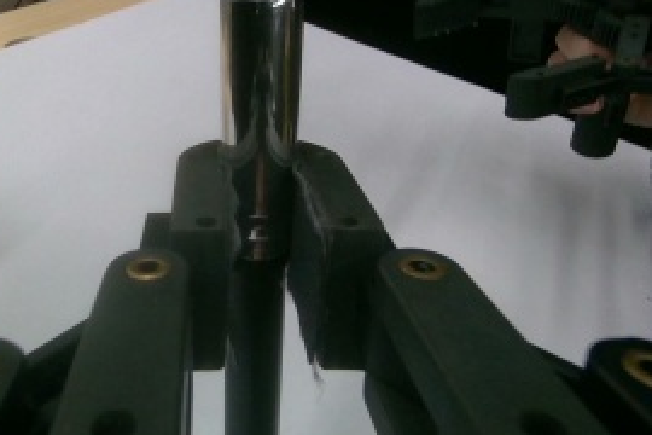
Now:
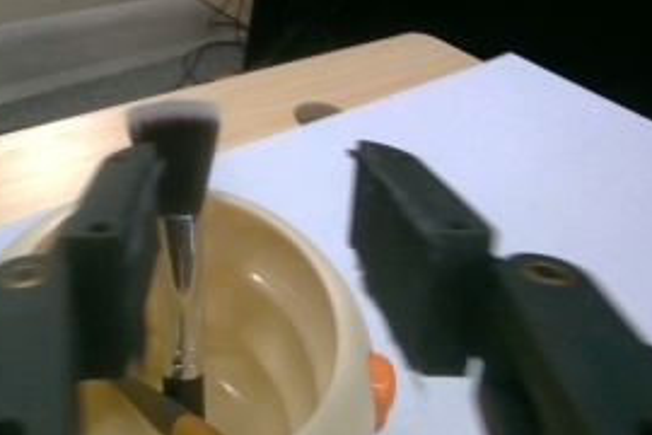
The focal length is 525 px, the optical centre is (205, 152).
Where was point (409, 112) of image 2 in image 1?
[96, 30]
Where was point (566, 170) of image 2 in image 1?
[212, 54]
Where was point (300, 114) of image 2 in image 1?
[9, 46]
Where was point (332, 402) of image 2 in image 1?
out of view
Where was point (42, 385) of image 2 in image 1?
on the gripper
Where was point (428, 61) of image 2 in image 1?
out of view
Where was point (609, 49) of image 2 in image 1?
out of view
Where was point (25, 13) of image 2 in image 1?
out of view
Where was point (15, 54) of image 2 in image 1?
out of view
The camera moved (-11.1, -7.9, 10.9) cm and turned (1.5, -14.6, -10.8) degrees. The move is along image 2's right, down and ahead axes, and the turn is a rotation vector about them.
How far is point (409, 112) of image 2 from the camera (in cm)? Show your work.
Same point in image 1: (96, 30)
Lens distortion: small
Without the rotation = (96, 30) rotated by (-1.5, 14.6, 10.8) degrees = (254, 41)
Shift in x = 254 - 409 = -155 px
Pixels from centre = 254 - 205 = 49 px
Depth = (focal length × move right - pixels from centre × move ahead) / shift = (525 × (-11.1) - 49 × 10.9) / (-155) = (-5827.5 - 534.1) / (-155) = -6361.6 / (-155) = 41.0 cm
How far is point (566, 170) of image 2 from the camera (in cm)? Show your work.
Same point in image 1: (212, 54)
Lens distortion: small
Without the rotation = (212, 54) rotated by (-1.5, 14.6, 10.8) degrees = (366, 81)
Shift in x = 366 - 566 = -200 px
Pixels from centre = 366 - 205 = 161 px
Depth = (focal length × move right - pixels from centre × move ahead) / shift = (525 × (-11.1) - 161 × 10.9) / (-200) = (-5827.5 - 1754.9) / (-200) = -7582.4 / (-200) = 37.9 cm
